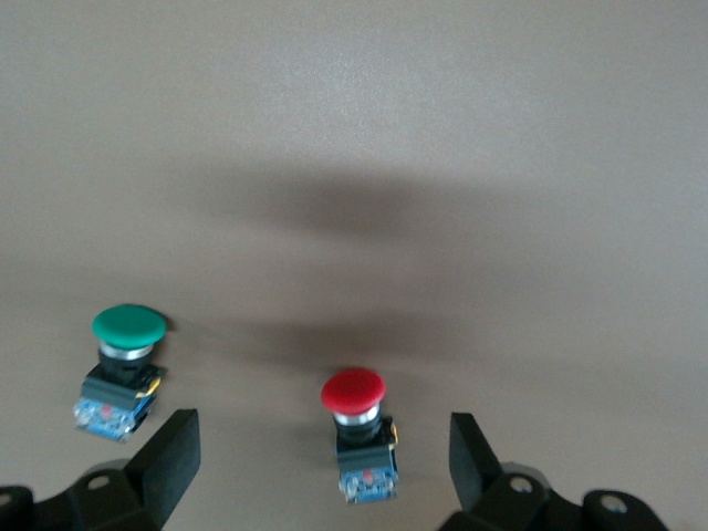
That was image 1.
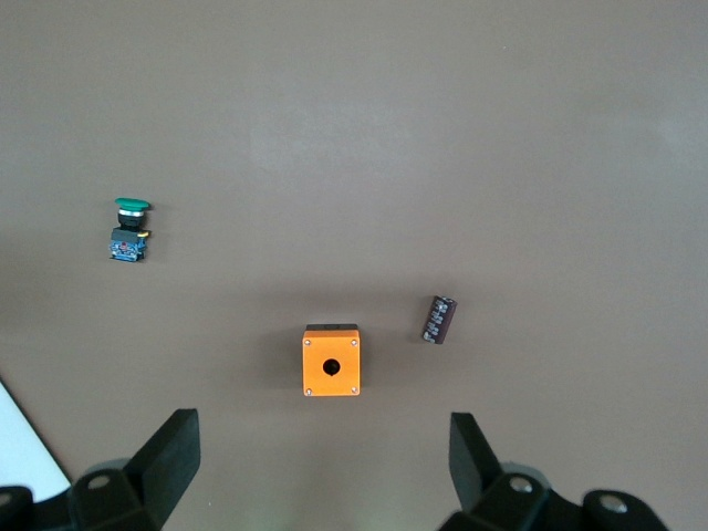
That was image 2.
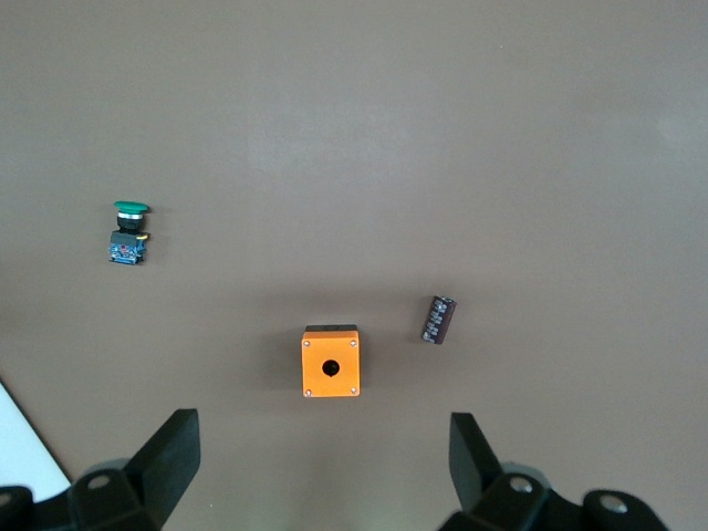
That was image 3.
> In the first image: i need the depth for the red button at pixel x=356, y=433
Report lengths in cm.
25.2 cm
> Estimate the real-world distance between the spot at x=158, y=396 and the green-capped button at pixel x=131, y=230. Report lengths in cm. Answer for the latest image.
23.9 cm
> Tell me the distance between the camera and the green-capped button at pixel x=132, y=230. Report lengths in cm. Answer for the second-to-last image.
54.5 cm
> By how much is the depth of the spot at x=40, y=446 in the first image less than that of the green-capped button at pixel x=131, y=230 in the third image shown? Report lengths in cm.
25.0 cm
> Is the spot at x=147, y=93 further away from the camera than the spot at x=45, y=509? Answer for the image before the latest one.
Yes
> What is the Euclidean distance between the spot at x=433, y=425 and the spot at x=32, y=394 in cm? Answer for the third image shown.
57.3 cm
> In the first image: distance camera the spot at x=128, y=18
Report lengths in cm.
22.0 cm
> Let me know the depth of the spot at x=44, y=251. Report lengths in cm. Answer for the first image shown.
25.7 cm
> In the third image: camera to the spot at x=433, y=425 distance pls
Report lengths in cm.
62.8 cm
